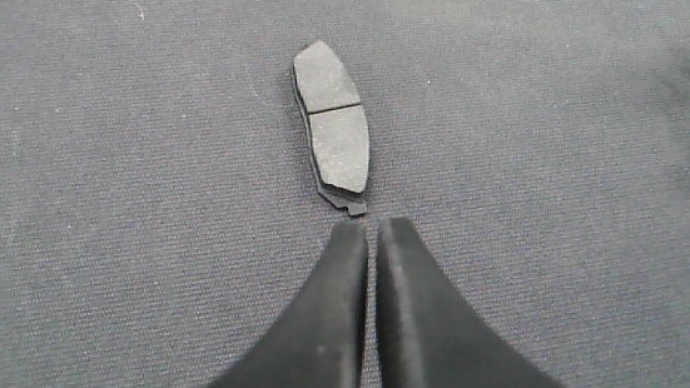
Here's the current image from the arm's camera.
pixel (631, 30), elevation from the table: 0.0cm
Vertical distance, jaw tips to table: 19.8cm
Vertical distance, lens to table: 31.5cm
